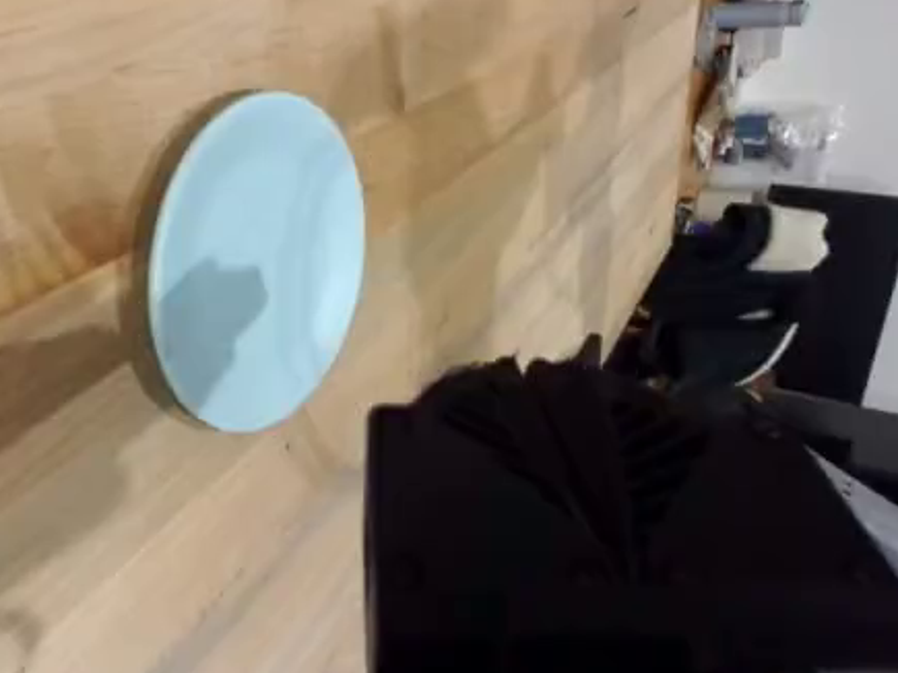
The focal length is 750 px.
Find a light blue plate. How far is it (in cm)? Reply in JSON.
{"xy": [257, 263], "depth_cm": 25.2}
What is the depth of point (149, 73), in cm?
20.6
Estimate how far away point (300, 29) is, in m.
0.258
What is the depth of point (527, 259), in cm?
51.2
